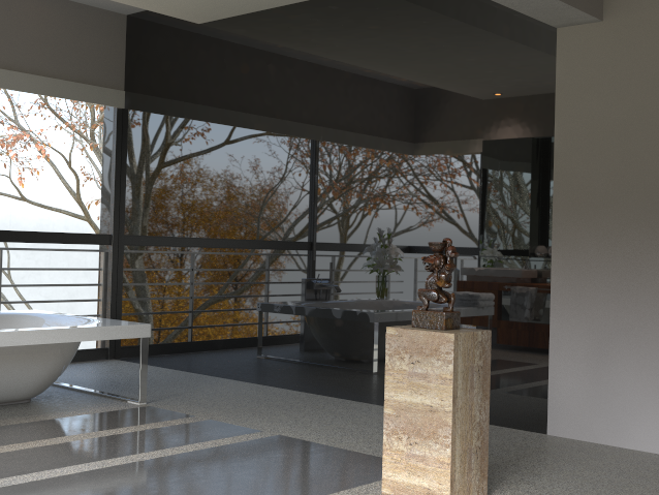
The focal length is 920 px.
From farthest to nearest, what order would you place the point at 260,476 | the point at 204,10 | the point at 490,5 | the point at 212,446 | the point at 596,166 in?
1. the point at 204,10
2. the point at 490,5
3. the point at 596,166
4. the point at 212,446
5. the point at 260,476

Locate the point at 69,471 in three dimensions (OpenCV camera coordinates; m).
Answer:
(-1.14, 0.99, 3.97)

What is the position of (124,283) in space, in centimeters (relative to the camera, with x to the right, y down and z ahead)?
(-176, 31, 778)

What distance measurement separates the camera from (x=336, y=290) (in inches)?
248

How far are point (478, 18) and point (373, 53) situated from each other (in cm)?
80

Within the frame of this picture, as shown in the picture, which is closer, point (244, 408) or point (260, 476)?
point (260, 476)

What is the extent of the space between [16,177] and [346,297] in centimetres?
424

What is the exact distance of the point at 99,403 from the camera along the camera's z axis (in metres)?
5.68

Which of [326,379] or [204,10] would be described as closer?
[326,379]

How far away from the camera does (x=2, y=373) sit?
5.24 meters

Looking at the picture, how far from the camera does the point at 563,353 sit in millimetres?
5261

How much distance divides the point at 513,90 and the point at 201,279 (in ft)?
9.61

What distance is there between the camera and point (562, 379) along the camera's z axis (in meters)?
5.26

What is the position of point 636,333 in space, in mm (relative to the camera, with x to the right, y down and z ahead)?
(1624, 453, 5005)

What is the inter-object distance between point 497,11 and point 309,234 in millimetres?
1970

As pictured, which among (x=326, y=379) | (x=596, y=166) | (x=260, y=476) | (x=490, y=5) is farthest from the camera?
(x=326, y=379)

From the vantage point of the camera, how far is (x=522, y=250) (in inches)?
214

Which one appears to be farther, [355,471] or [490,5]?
[490,5]

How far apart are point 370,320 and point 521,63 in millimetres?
1902

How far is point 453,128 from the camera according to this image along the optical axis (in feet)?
18.8

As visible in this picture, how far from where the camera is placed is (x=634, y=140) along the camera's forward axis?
503 centimetres

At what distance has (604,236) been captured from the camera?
5.12 meters

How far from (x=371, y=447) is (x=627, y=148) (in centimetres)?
211
